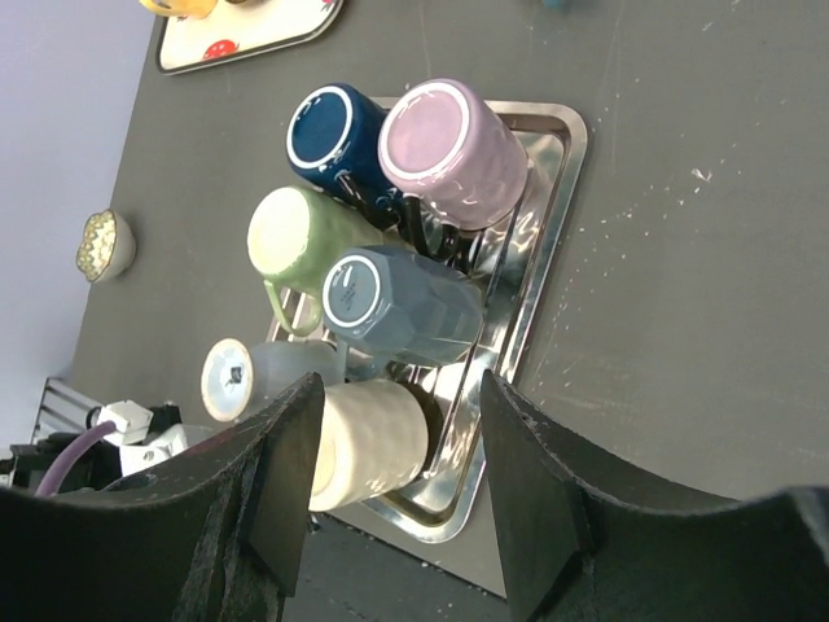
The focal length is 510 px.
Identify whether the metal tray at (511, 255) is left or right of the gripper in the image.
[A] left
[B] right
B
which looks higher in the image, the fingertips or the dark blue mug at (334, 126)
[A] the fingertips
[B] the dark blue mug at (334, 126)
B
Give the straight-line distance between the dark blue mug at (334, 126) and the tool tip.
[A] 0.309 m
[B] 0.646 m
A
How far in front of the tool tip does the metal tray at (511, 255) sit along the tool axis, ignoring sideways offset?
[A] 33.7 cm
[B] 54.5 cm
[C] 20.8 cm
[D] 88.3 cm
C
